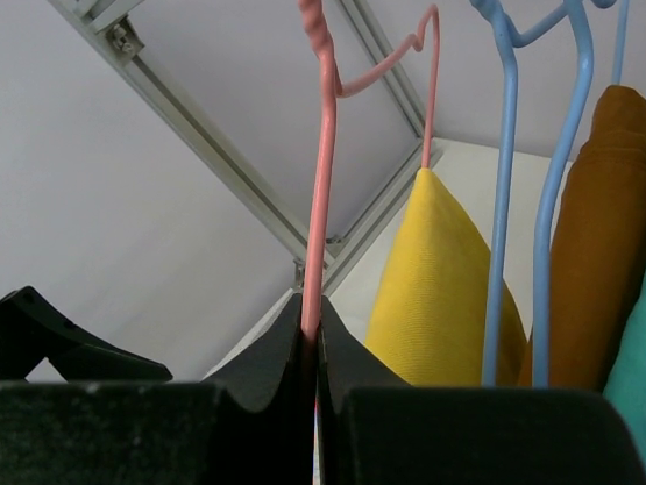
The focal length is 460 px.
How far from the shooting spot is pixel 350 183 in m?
0.837

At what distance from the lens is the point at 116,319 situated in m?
0.691

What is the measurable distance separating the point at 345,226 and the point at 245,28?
351 millimetres

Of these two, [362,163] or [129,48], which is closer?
[129,48]

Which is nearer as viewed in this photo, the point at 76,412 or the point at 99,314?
the point at 76,412

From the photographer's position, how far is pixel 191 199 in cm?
69.5

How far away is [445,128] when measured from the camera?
81.4cm

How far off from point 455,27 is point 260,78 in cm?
28.6

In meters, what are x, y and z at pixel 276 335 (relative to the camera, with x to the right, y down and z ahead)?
(-0.011, 0.022, 0.106)

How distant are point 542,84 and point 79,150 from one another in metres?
0.607

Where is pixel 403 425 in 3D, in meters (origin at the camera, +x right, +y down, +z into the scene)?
(0.006, 0.013, 0.033)

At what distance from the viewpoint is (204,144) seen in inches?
23.27

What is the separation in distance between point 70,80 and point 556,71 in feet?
1.965

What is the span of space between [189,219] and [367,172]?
0.338 meters

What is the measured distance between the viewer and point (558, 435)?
0.032m

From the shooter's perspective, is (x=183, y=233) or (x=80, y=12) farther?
(x=183, y=233)

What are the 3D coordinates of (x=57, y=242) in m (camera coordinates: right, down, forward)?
(-0.365, 0.000, 0.615)

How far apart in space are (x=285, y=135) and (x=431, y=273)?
0.567 m

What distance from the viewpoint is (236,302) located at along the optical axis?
0.792 m

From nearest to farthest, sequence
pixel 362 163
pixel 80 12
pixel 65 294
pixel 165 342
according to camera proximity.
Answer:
pixel 80 12 < pixel 65 294 < pixel 165 342 < pixel 362 163

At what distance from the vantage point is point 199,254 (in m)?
0.729

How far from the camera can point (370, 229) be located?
30.66 inches

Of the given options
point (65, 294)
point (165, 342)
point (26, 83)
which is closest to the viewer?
point (26, 83)
